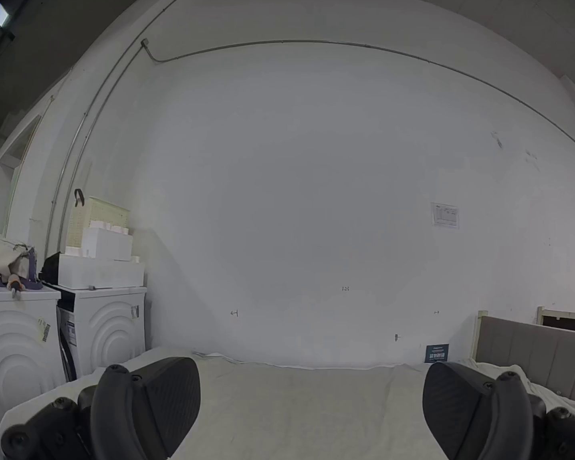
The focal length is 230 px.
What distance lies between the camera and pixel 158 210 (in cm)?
147.9

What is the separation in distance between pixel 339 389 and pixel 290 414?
0.30 meters

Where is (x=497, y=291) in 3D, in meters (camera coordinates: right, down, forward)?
(1.480, 0.389, 1.091)

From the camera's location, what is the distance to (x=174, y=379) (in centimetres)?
6.9

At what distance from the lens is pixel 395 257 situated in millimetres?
1237

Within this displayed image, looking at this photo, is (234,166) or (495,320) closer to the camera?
(495,320)

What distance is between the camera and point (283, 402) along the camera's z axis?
2.247 ft

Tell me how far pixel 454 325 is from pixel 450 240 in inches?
22.28

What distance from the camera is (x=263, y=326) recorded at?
1230 millimetres

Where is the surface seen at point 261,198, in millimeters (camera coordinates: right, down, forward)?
(-161, -199, 1409)

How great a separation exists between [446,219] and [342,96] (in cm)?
117.6

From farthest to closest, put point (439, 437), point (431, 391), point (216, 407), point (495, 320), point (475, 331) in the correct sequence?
point (475, 331) > point (495, 320) > point (216, 407) > point (431, 391) > point (439, 437)

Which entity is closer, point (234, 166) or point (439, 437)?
point (439, 437)

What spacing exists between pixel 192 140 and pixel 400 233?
5.290 feet

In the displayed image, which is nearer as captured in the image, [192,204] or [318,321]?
[318,321]

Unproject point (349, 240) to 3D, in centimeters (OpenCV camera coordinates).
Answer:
(36.1, 5.9, 129.0)

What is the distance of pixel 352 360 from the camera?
1.13 meters

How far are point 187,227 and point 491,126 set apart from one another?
8.764 ft

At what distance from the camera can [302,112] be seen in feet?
5.04

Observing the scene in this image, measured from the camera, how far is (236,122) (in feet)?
5.17

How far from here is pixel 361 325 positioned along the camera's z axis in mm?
1172

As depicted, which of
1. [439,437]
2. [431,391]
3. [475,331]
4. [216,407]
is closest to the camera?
[439,437]

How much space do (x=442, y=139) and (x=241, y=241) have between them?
1.63 metres
